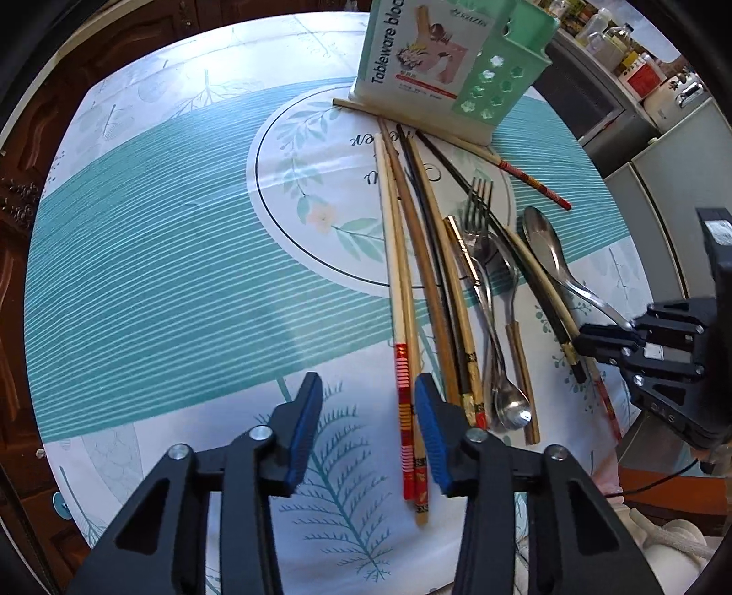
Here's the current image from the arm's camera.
Operator: Estimate the real-world distance between the spot at (486, 282) and the spot at (399, 400).
Robot: About 9.4 cm, straight-line.
Operator: What is the distance between the spot at (556, 226) and the spot at (318, 80), measured point to point?
Robot: The distance is about 26.0 cm.
Operator: Looking at this photo, would you say the spot at (556, 226) is nearer to the camera than the spot at (307, 523)? Reply YES or NO.
Robot: NO.
